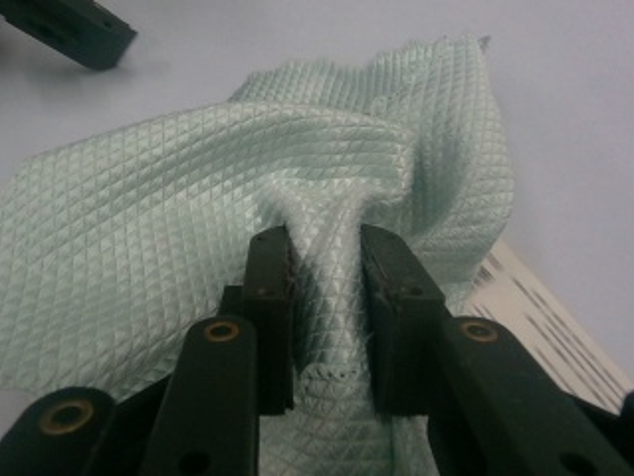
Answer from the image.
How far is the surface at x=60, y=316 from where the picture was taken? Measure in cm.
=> The camera is 9.1 cm from the surface at x=60, y=316.
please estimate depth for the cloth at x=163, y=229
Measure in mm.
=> 101 mm from the camera.
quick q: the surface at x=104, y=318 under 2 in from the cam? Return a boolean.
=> false
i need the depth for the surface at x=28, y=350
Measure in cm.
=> About 8.7 cm from the camera.
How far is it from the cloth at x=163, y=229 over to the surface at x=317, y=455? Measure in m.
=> Somewhere around 0.060 m.
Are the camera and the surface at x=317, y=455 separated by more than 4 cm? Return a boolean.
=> true
